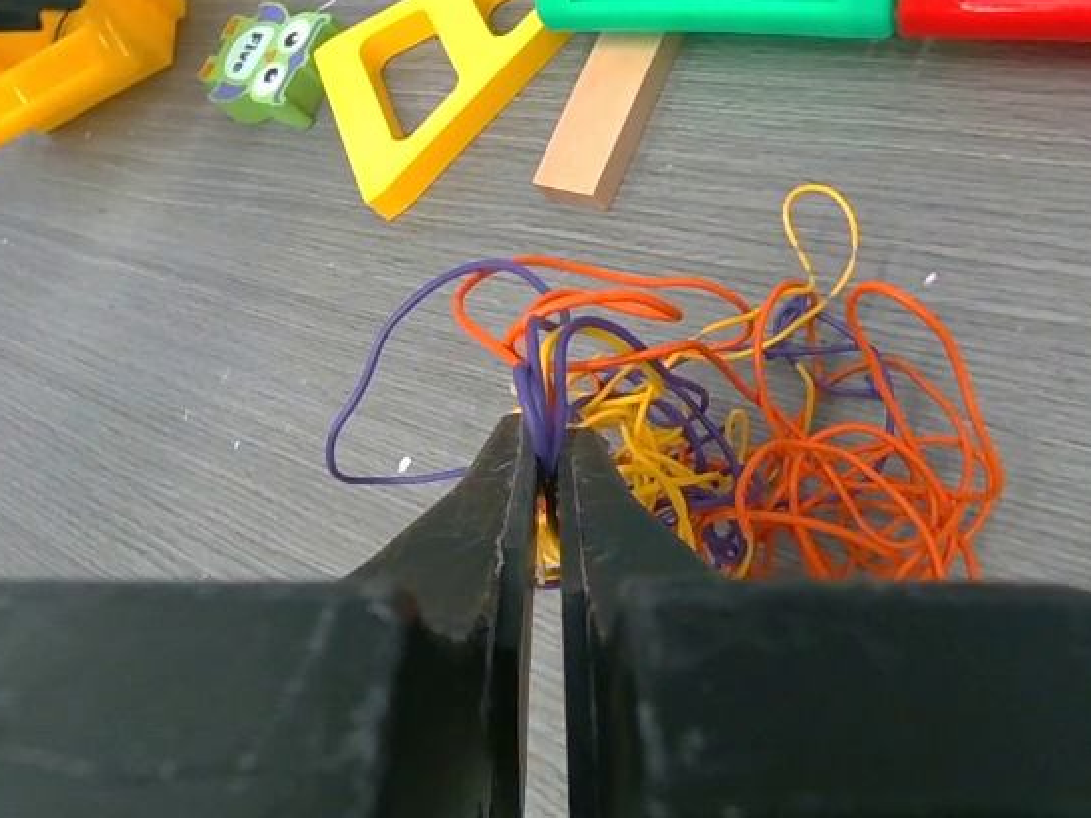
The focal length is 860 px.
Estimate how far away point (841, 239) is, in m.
0.25
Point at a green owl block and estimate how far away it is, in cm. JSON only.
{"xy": [259, 74], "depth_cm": 37.7}
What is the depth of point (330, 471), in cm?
30.1
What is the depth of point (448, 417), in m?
0.29
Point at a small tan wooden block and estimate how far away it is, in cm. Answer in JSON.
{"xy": [611, 108], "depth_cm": 29.1}
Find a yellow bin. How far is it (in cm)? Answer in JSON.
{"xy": [18, 82], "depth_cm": 42.9}
